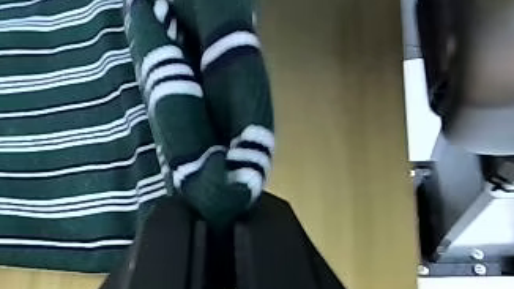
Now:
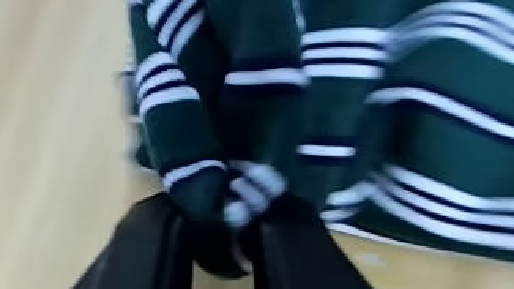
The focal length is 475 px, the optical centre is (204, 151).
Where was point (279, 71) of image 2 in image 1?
moved
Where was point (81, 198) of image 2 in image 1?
out of view
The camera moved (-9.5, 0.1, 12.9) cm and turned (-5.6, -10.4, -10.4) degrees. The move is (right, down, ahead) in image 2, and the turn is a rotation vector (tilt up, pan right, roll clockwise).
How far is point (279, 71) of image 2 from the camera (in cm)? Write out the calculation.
Same point in image 1: it moved, so can't triangulate
Estimated depth ≈ 9.4 cm
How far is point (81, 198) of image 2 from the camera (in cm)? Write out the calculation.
Same point in image 1: out of view, so can't triangulate
Estimated depth ≈ 14.9 cm
